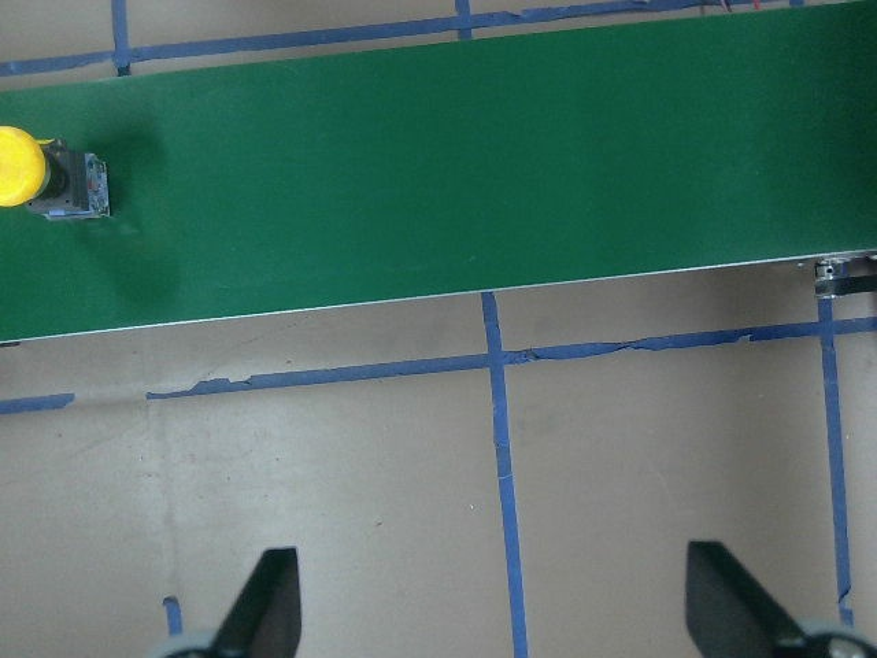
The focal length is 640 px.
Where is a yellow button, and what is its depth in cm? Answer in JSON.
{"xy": [21, 169], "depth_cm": 30.8}
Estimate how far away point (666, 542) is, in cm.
46.0
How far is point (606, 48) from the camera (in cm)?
38.0
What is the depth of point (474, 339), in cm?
45.4
